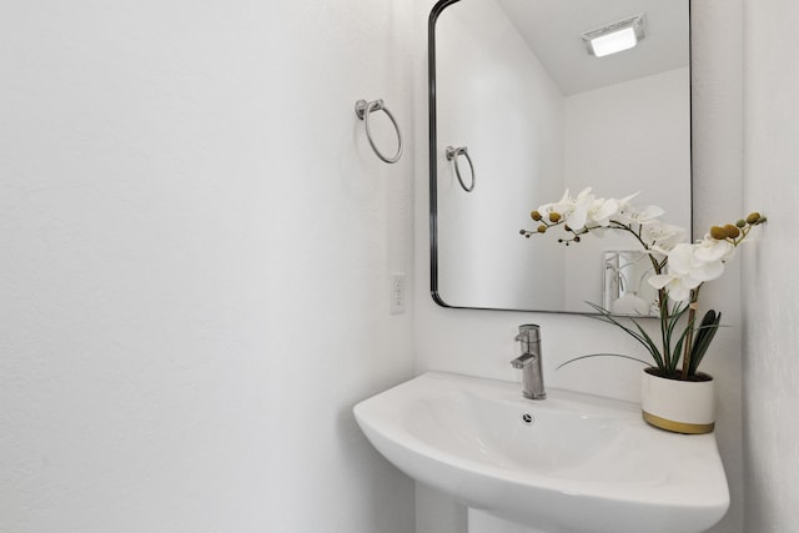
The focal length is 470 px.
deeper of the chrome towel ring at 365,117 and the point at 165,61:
chrome towel ring at 365,117
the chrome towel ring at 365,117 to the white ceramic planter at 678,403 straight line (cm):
80.4
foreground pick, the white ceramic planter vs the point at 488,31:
white ceramic planter
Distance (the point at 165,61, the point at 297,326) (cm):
48.2
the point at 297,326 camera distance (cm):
88.4
